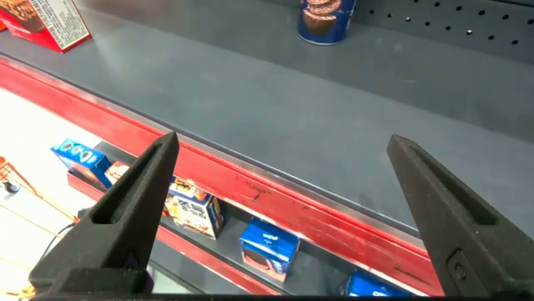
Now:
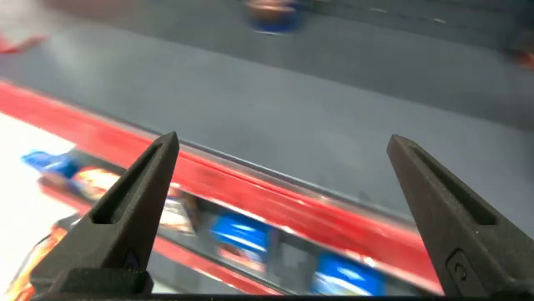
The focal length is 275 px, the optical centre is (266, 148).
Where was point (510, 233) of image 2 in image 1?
on the gripper
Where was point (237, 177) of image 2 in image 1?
[278, 190]
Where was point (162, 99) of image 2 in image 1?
[205, 104]
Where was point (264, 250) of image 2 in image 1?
[287, 260]
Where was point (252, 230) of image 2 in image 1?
[276, 239]
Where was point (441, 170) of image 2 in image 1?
on the gripper
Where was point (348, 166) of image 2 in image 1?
[395, 187]
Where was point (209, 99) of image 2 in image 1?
[251, 106]
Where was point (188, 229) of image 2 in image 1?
[212, 232]
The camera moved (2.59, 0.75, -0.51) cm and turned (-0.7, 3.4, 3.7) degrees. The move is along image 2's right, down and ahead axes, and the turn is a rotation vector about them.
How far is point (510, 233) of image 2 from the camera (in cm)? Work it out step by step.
Match in image 1: it moves with the camera, so can't triangulate
Depth ≈ 7.3 cm
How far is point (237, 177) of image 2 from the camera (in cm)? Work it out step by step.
Match in image 1: (278, 190)
Lens distortion: small
Corrected for the turn = (278, 190) rotated by (0.7, -3.4, -3.7) degrees = (264, 186)
Parallax in x = 264 - 237 = 27 px
Pixels from centre = 264 - 266 = -2 px
Depth = (focal length × move right - pixels from centre × move ahead) / parallax = (275 × 2.59 - (-2) × (-0.51)) / 27 = (712.25 - 1.02) / 27 = 711.23 / 27 = 26.3 cm
